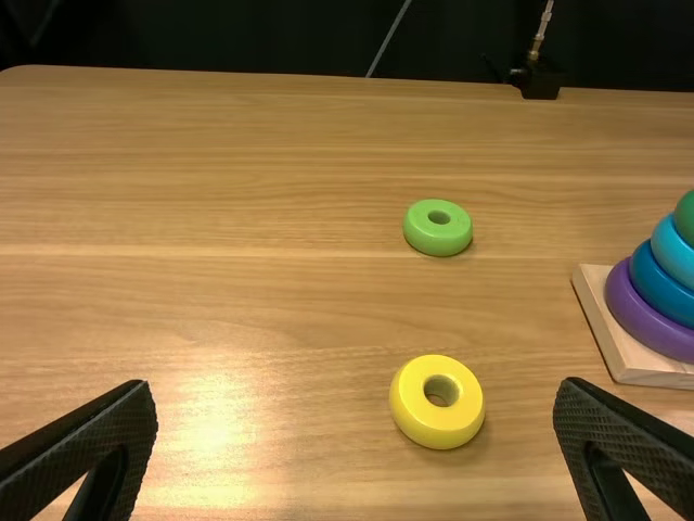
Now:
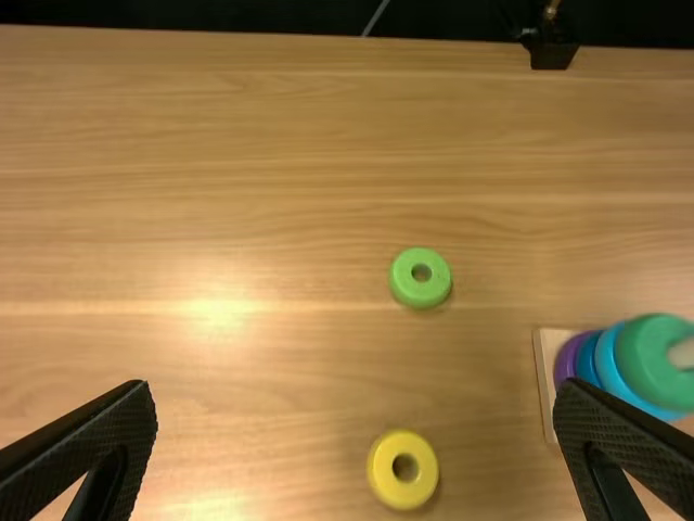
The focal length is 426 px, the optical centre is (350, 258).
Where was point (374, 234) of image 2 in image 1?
[385, 200]
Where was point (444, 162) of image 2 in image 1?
[450, 152]
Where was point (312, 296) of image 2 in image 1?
[320, 245]
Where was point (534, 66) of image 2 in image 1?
[525, 97]
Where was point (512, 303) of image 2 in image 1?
[541, 255]
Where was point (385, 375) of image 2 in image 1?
[406, 314]
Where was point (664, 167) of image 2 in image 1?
[668, 160]
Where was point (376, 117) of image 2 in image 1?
[381, 123]
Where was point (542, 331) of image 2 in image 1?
[583, 266]
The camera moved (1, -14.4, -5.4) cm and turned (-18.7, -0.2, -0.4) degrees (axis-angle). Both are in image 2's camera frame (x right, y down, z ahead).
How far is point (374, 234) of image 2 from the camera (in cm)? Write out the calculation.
In image 1: (385, 200)
Lens distortion: small
Without the rotation = (385, 200) rotated by (18.7, 0.2, 0.4) degrees = (391, 46)
Shift in y = 46 − 234 = -188 px
Pixels from centre = 46 − 258 = -212 px
Depth = (focal length × move down − pixels from centre × move ahead) ÷ shift = (426 × (-14.4) − (-212) × (-5.4)) ÷ (-188) = (-6134.4 − 1144.8) ÷ (-188) = -7279.2 ÷ (-188) = 38.7 cm
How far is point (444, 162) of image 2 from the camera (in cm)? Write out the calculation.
In image 1: (450, 152)
Lens distortion: small
Without the rotation = (450, 152) rotated by (18.7, 0.2, 0.4) degrees = (468, -15)
Shift in y = -15 − 162 = -177 px
Pixels from centre = -15 − 258 = -273 px
Depth = (focal length × move down − pixels from centre × move ahead) ÷ shift = (426 × (-14.4) − (-273) × (-5.4)) ÷ (-177) = (-6134.4 − 1474.2) ÷ (-177) = -7608.6 ÷ (-177) = 43.0 cm
